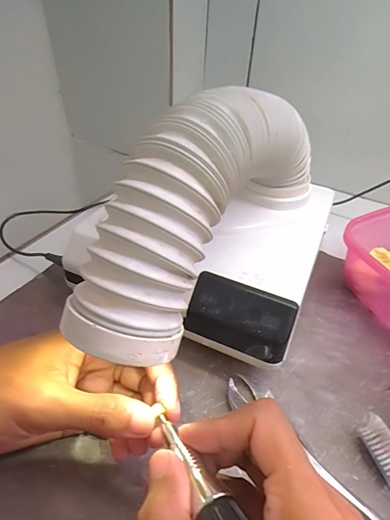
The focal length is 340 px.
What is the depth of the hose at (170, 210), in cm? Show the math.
Edges: (284, 99), (76, 348)
Physical size ≈ 20.3 cm
Size in pixels = √((284 - 76)² + (348 - 99)²) = 324 px
Depth = focal length × physical size / size in pixels = 340 × 20.3 / 324 = 21.3 cm
